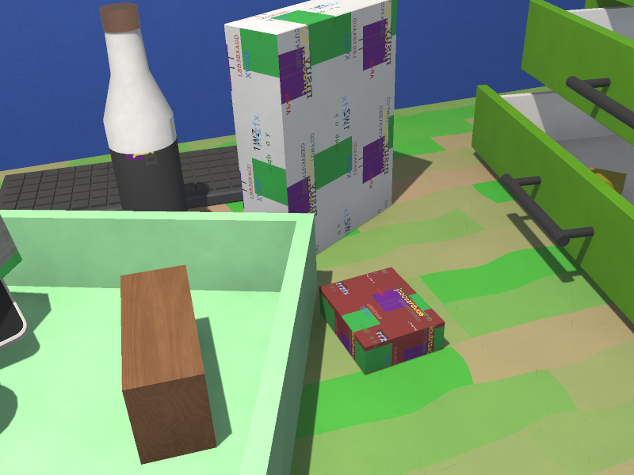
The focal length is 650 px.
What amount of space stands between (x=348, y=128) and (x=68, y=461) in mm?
357

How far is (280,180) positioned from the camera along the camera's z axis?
560mm

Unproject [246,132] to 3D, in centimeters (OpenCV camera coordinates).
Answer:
(-6.1, -9.1, 56.3)

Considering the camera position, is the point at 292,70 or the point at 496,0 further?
the point at 496,0

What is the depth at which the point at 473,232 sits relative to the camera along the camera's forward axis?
2.140 ft

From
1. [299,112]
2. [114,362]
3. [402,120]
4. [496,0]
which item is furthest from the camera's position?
[496,0]

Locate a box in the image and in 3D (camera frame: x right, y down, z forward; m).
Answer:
(380, 319), at (0.048, 0.062, 0.494)

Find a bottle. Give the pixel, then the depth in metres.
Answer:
(139, 120), 0.549 metres

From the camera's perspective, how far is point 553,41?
2.224 ft

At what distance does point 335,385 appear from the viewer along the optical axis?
1.557ft

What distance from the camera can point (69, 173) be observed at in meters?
0.764

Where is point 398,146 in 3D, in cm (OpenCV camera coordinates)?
(10.5, -11.7, 84.0)

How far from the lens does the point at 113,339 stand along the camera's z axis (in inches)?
20.63

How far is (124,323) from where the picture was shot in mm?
437

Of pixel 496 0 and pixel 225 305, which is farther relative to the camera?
pixel 496 0

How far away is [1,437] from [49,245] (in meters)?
0.182

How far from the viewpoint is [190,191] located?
0.714m

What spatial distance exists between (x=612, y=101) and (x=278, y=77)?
0.272 metres

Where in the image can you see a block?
[163,366]

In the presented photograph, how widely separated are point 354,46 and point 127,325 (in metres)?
0.307
